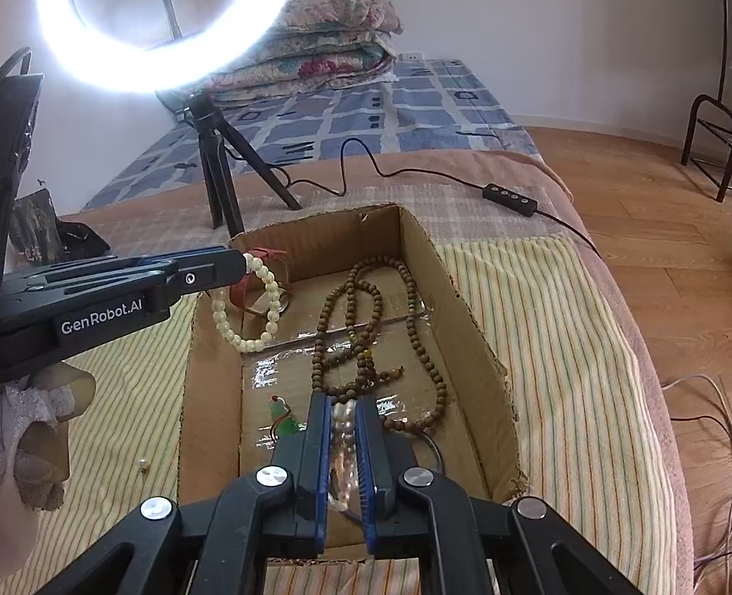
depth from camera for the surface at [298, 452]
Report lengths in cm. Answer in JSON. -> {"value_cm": 8.5}
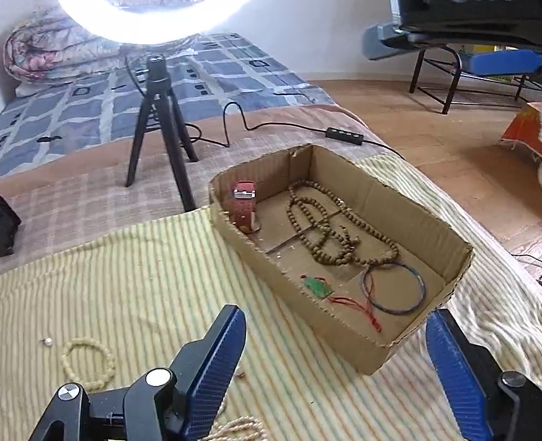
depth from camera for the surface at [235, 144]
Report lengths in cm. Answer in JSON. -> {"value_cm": 55.9}
